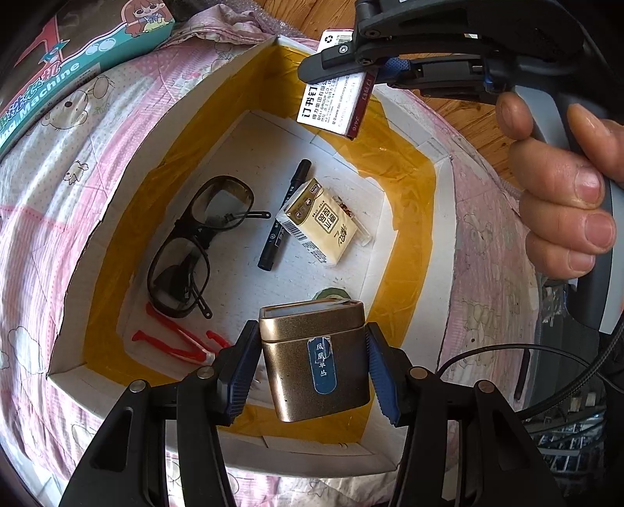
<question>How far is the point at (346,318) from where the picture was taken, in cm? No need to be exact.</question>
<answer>10</answer>
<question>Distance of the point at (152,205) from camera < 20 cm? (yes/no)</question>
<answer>yes</answer>
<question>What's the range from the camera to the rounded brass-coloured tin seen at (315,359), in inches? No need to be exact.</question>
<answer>4</answer>
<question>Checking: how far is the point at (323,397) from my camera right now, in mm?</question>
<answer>96</answer>
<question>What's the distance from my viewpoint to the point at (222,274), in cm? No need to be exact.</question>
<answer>20</answer>
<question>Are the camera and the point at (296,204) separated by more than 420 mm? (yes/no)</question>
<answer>no</answer>
